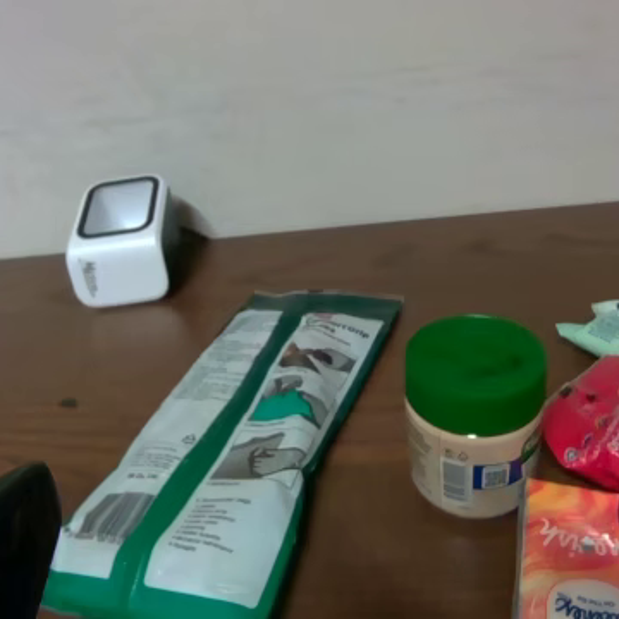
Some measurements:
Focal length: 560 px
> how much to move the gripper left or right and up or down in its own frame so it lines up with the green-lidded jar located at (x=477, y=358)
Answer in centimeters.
Right: 6.6 centimeters, down: 5.7 centimeters
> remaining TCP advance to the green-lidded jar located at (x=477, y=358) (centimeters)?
Approximately 15.2 centimeters
